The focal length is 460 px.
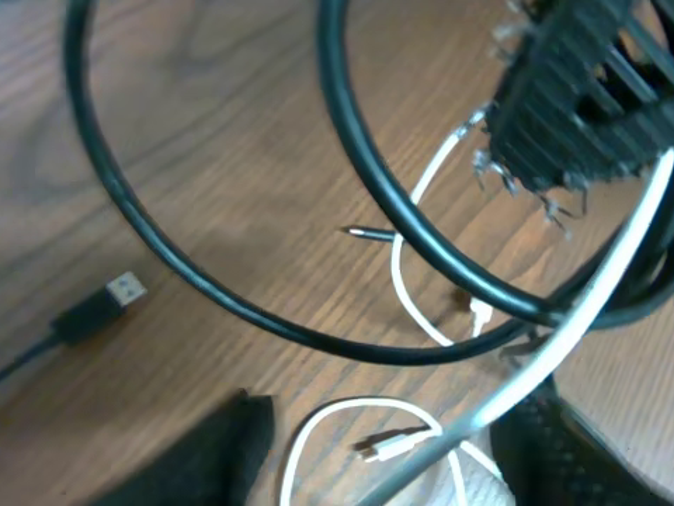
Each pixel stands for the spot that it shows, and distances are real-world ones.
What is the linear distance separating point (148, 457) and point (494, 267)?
0.20 m

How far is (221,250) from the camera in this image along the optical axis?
0.815 feet

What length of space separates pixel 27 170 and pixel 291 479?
20.7 centimetres

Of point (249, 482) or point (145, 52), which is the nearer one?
point (249, 482)

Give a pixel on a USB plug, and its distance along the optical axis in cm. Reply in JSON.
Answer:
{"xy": [108, 304], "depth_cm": 22.8}

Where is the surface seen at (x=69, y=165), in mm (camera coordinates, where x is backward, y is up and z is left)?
(-257, 47, 141)

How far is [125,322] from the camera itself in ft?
0.76

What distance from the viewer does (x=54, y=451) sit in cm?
21.0

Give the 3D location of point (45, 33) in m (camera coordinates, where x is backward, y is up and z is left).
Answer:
(-0.284, 0.129, 0.170)

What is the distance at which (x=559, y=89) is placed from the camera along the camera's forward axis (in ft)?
0.24

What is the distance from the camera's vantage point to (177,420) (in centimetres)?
21.8

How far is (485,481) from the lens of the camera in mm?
219

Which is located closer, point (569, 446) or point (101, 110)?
point (569, 446)

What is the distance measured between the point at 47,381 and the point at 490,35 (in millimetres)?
344

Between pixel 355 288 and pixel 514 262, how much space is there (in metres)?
0.10

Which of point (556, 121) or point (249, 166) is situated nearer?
point (556, 121)

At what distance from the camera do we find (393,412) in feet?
0.75

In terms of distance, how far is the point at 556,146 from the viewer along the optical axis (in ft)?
0.26
